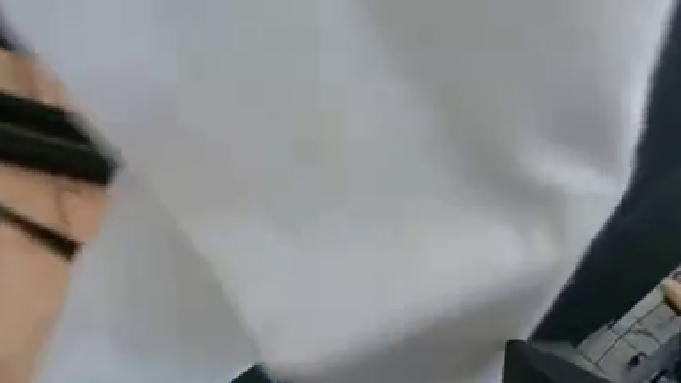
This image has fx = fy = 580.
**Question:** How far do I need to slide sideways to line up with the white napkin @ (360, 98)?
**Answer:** Left 0.9 centimetres.

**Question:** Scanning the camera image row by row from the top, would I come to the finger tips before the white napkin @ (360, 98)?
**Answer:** No.

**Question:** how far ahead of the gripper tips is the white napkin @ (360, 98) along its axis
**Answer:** 0.6 centimetres.

